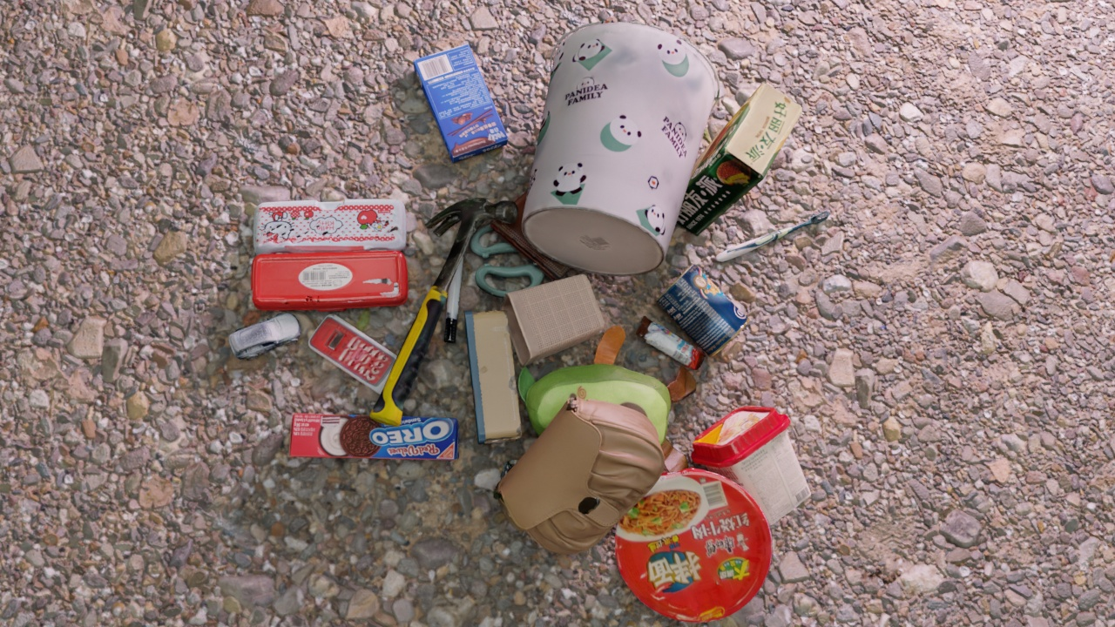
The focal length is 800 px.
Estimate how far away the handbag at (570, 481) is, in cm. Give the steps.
Edge pixels: (641, 411), (532, 539)
Real size ≈ 20.2 cm
Apparent size = √((641 − 532)² + (539 − 411)²) = 168 px
Depth = focal length × real size ÷ apparent size = 800 × 20.2 ÷ 168 = 96.2 cm
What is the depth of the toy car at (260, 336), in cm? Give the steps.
Edge pixels: (231, 349), (299, 323)
Real size ≈ 9.4 cm
Apparent size = √((299 − 231)² + (349 − 323)²) = 73 px
Depth = focal length × real size ÷ apparent size = 800 × 9.4 ÷ 73 = 103.0 cm
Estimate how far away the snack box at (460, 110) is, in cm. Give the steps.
Edge pixels: (441, 52), (481, 153)
Real size ≈ 15.5 cm
Apparent size = √((481 − 441)² + (153 − 52)²) = 109 px
Depth = focal length × real size ÷ apparent size = 800 × 15.5 ÷ 109 = 113.8 cm
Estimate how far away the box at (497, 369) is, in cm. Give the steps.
Edge pixels: (487, 311), (501, 441)
Real size ≈ 16.9 cm
Apparent size = √((501 − 487)² + (441 − 311)²) = 131 px
Depth = focal length × real size ÷ apparent size = 800 × 16.9 ÷ 131 = 103.2 cm
